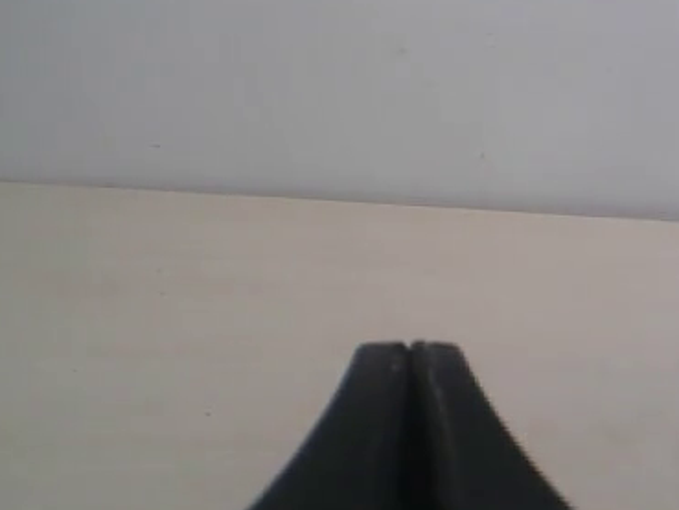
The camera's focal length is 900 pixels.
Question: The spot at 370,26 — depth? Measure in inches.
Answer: 25.3

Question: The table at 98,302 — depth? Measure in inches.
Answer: 21.9

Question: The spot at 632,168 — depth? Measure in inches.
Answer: 27.8

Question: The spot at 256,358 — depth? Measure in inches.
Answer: 20.3

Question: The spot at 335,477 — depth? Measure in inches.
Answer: 3.3

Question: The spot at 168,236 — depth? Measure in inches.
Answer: 24.8

